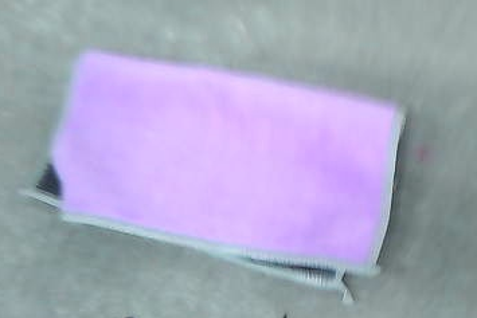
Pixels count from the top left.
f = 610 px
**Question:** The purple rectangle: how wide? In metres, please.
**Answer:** 0.118 meters or so.

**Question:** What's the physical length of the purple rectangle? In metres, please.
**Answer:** around 0.227 meters

